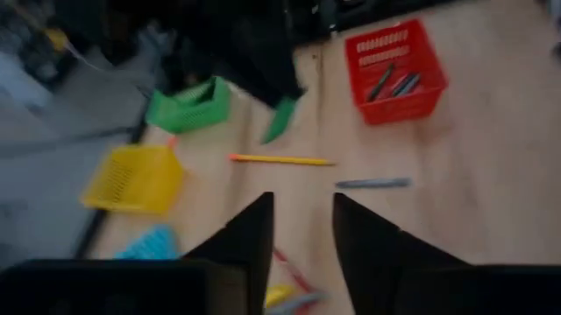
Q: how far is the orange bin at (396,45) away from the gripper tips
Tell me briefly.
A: The gap is 42.5cm.
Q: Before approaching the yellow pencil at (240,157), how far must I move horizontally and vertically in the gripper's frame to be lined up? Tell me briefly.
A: It's 7.9cm left and 9.9cm down.
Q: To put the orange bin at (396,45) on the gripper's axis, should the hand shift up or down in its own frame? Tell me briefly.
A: Move up.
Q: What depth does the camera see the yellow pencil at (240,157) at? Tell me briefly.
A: Close to 46.2cm.
